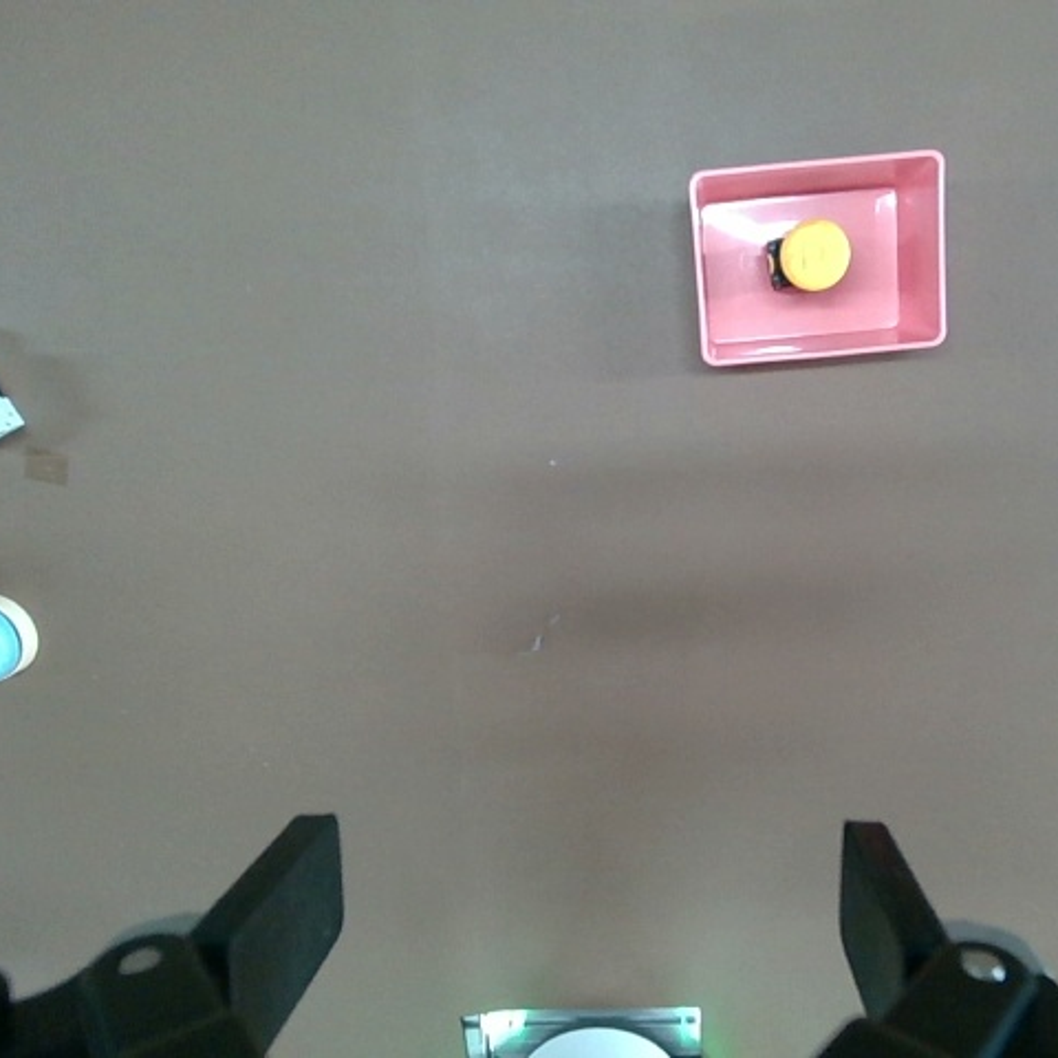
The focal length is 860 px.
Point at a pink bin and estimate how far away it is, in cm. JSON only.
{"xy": [882, 199], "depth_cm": 54.5}
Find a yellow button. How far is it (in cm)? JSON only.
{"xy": [814, 254], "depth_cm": 47.7}
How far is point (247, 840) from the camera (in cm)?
65.9
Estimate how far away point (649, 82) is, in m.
0.529
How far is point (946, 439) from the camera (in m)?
0.585
